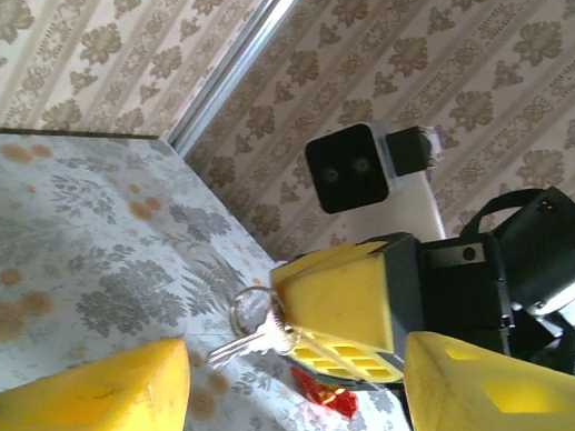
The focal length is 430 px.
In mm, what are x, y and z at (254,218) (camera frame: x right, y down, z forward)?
(-68, 5, 894)

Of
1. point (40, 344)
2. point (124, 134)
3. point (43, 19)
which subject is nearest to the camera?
point (40, 344)

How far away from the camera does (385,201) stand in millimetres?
222

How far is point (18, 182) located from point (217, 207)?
35.6 centimetres

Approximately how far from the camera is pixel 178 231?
0.69 meters

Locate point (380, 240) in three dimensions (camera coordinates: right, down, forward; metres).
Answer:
(0.039, 0.010, 0.183)

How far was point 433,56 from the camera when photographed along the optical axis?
0.71m

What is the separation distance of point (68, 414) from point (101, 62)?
0.67 m

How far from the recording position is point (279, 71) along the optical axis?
83.2cm

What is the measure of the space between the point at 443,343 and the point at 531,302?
0.607 ft

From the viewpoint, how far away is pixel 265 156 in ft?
2.84

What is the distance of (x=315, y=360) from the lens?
0.554ft

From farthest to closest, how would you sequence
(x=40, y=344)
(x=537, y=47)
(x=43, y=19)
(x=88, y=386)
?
(x=537, y=47), (x=43, y=19), (x=40, y=344), (x=88, y=386)

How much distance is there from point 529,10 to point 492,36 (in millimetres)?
61

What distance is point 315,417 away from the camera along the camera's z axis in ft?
1.94

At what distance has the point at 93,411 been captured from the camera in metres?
0.07

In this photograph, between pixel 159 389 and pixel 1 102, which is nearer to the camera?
pixel 159 389

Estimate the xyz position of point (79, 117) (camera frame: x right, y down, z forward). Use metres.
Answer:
(-0.336, -0.159, 0.691)

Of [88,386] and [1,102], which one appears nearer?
[88,386]

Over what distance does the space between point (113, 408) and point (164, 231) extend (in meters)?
0.62

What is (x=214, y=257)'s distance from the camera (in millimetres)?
704

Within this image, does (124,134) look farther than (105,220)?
Yes

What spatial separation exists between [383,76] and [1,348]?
66.5 cm
